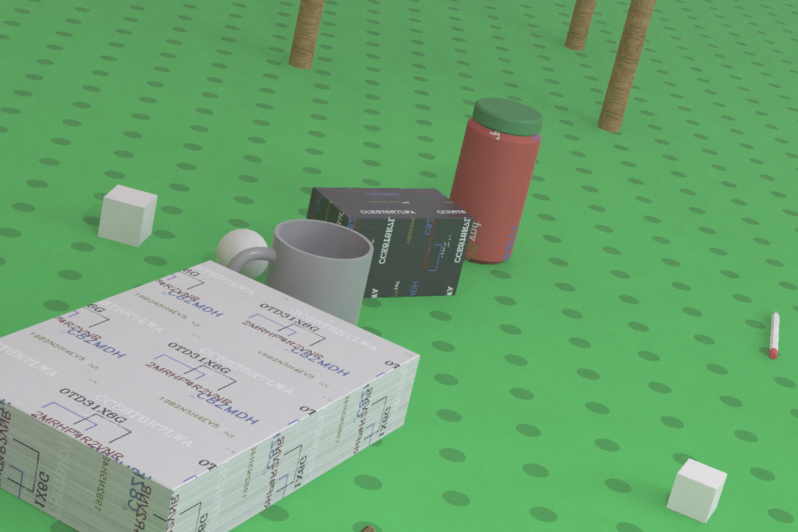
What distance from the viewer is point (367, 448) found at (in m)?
1.139

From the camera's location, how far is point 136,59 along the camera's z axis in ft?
6.105

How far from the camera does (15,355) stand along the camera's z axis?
103.1cm

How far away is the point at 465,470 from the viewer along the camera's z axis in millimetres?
1141

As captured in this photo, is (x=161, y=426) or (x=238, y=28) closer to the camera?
(x=161, y=426)

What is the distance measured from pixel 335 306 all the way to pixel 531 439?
0.581ft

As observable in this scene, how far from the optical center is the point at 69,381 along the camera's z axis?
1.014m

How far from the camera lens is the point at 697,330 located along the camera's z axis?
147.0cm

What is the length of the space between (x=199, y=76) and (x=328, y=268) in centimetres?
68.0

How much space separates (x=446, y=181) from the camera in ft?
5.577

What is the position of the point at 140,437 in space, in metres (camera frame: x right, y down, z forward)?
(-0.151, 0.100, 0.971)

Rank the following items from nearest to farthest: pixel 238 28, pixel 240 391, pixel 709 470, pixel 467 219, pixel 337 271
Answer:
pixel 240 391, pixel 709 470, pixel 337 271, pixel 467 219, pixel 238 28

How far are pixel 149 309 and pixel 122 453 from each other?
199 mm

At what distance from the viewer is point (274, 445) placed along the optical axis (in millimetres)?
1015

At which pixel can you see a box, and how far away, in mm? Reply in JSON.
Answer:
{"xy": [401, 236], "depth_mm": 1368}

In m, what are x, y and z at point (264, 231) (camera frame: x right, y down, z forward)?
(-0.118, -0.030, 1.467)

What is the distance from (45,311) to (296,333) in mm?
206

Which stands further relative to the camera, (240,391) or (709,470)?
(709,470)

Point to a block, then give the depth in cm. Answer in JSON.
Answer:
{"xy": [697, 490], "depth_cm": 113.8}
